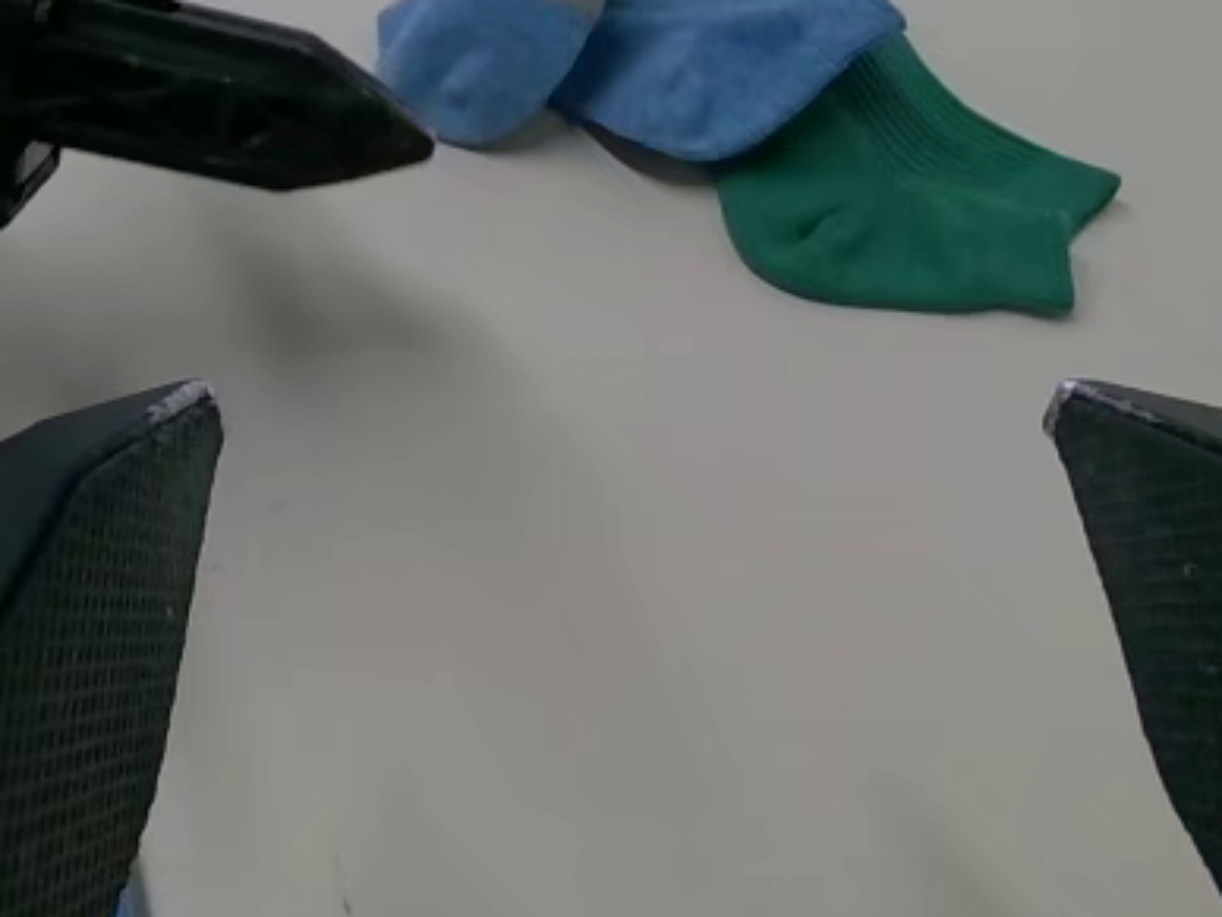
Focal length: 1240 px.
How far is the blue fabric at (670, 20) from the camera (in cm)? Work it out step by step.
True size ≈ 14.1 cm
Edge pixels: (403, 2), (886, 35)
Apparent size = √((886 - 403)² + (35 - 2)²) = 484 px
Distance = focal length × true size / apparent size = 1240 × 14.1 / 484 = 36.1 cm
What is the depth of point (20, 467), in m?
0.08
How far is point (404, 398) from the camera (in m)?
0.29
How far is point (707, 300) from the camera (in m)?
0.32
